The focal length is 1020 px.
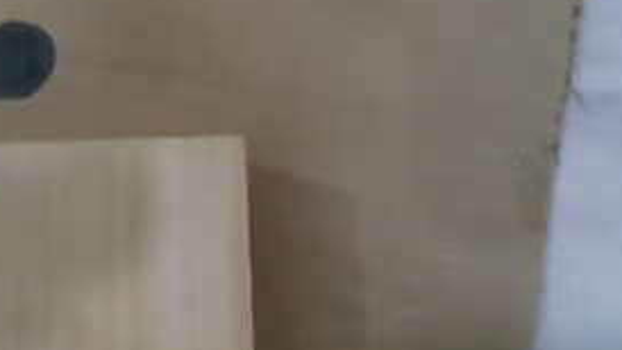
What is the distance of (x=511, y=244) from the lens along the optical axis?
303 mm

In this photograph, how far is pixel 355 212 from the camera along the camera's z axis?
294 millimetres

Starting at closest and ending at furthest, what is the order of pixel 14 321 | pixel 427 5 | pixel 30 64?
pixel 14 321 < pixel 30 64 < pixel 427 5

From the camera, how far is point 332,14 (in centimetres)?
29.4

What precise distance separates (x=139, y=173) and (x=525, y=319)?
152 mm

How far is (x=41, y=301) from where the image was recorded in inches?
7.28

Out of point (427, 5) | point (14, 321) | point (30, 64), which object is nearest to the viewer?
point (14, 321)

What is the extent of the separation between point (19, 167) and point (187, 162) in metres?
0.03

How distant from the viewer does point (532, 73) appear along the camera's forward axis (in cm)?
30.6

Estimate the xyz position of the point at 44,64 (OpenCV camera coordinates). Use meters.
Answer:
(-0.074, -0.031, 0.277)

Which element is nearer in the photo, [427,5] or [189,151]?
[189,151]

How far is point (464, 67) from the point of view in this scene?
302 mm

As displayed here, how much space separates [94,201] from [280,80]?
0.364 ft

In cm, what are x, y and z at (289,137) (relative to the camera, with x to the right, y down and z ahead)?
(-0.6, -1.1, 29.1)

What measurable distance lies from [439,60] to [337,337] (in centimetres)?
8.4

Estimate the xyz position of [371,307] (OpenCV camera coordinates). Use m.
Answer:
(0.017, 0.038, 0.294)

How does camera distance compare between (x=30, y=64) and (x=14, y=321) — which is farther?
(x=30, y=64)

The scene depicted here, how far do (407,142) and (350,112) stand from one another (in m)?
0.02

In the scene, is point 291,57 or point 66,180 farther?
point 291,57

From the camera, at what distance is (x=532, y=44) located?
1.005 ft

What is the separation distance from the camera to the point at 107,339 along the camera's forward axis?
7.32 inches

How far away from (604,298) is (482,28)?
8.6 centimetres

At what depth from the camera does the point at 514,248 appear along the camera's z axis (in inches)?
11.95
